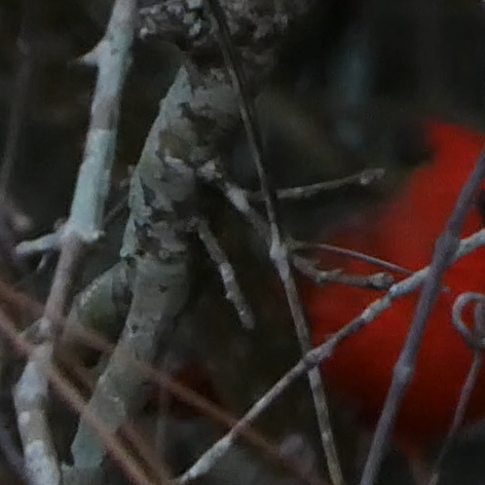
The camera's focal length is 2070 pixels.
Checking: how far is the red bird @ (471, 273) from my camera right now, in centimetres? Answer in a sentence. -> The red bird @ (471, 273) lies at roughly 60.2 centimetres from the camera.
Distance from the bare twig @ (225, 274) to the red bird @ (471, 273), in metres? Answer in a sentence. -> The Euclidean distance from the red bird @ (471, 273) to the bare twig @ (225, 274) measures 0.151 metres.
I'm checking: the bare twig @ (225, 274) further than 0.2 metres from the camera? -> yes
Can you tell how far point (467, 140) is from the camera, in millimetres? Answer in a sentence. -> In this image, the depth of point (467, 140) is roughly 630 millimetres.
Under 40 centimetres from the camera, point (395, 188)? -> no
